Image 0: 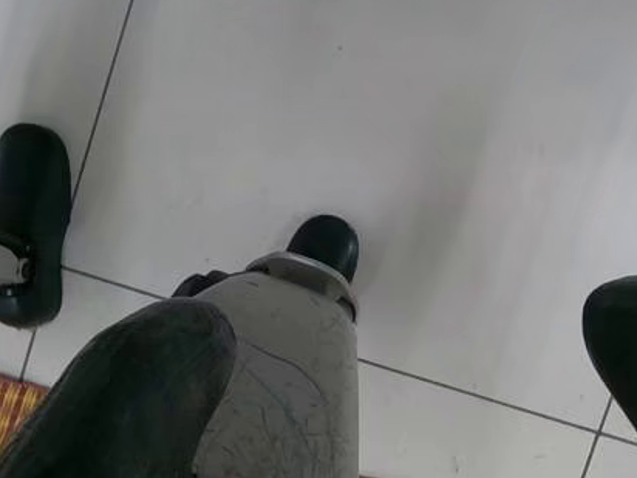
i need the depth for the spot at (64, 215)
About 58.1 centimeters.
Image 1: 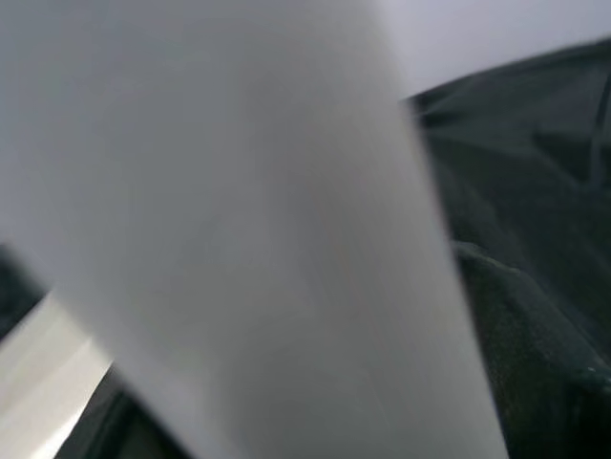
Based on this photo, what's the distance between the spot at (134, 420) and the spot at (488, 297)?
About 6.3 centimeters.
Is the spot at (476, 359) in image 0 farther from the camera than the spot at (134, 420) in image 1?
Yes.
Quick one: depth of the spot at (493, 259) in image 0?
About 57.2 centimeters.
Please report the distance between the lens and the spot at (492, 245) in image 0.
About 57.2 centimeters.
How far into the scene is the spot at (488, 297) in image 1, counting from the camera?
About 6.6 centimeters.
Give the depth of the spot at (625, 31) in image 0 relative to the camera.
About 56.1 centimeters.
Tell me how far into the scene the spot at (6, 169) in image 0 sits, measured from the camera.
About 56.2 centimeters.
